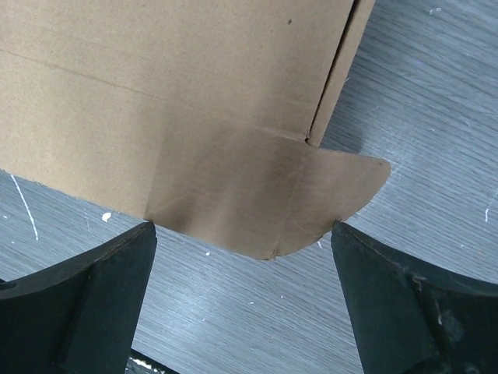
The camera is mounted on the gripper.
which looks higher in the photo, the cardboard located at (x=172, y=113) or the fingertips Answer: The cardboard located at (x=172, y=113)
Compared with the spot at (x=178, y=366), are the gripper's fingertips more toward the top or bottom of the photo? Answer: Top
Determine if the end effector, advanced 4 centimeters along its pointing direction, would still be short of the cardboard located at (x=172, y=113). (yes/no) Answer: No
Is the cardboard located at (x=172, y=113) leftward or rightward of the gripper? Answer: Left
